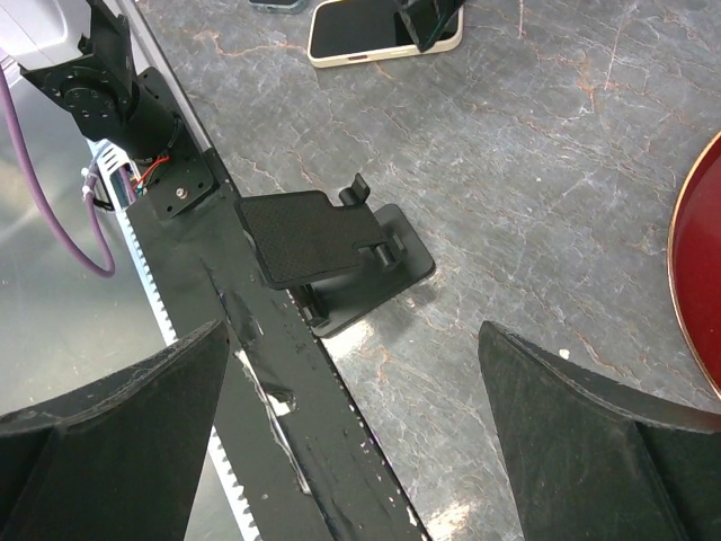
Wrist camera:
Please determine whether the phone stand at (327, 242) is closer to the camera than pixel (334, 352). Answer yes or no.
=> Yes
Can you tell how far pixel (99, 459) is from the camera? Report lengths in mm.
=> Looks like 76mm.
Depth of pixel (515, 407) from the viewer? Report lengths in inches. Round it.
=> I'd say 5in.
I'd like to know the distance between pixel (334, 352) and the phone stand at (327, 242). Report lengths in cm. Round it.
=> Straight line: 12cm.
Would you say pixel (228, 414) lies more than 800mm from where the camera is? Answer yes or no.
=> No
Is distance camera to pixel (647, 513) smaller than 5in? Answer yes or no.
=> Yes
